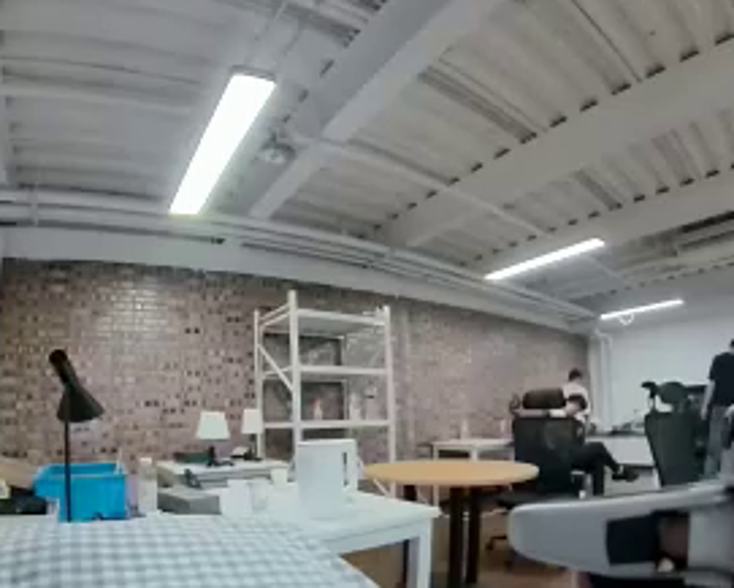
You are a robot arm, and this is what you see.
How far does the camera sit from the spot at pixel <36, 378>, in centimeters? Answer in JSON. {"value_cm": 224.6}
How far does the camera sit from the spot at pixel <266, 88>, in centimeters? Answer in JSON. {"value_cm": 167.8}
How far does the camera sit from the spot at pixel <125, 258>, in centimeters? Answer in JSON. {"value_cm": 293.9}
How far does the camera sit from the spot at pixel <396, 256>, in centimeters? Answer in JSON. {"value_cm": 414.5}
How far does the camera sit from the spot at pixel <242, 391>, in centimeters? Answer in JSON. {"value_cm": 325.0}
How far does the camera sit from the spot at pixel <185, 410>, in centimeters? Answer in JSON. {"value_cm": 288.8}
